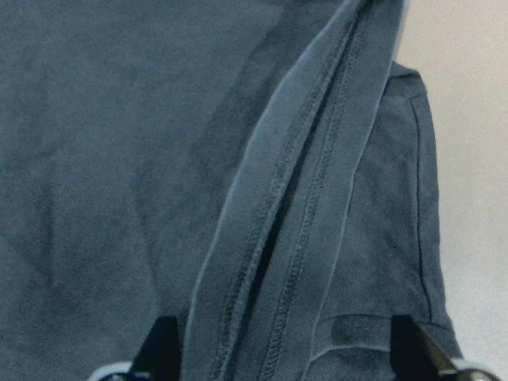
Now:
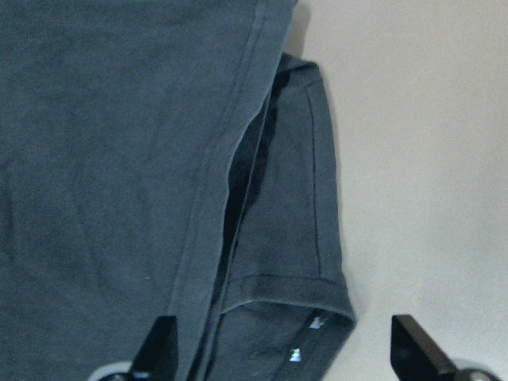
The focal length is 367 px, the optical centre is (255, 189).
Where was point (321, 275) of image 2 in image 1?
[431, 319]
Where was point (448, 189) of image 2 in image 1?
out of view
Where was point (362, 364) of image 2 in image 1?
out of view
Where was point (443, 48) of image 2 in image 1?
out of view
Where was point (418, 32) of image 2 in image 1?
out of view
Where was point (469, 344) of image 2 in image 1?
out of view
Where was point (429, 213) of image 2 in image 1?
out of view
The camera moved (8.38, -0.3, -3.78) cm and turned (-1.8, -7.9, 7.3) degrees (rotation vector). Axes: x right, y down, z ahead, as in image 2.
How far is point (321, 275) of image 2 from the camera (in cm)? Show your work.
Same point in image 1: (431, 319)
Lens distortion: small
Corrected for the turn = (431, 319) rotated by (1.8, 7.9, -7.3) degrees = (512, 288)
Disparity in x = 512 - 321 = 191 px
Pixels from centre = 512 - 255 = 257 px
Depth = (focal length * move right - pixels from centre * move ahead) / disparity = (367 * 8.38 - 257 * (-3.78)) / 191 = (3075.46 - (-971.46)) / 191 = 4046.92 / 191 = 21.2 cm
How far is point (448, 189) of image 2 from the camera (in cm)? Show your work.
Same point in image 1: out of view, so can't triangulate
Estimated depth ~ 23.6 cm
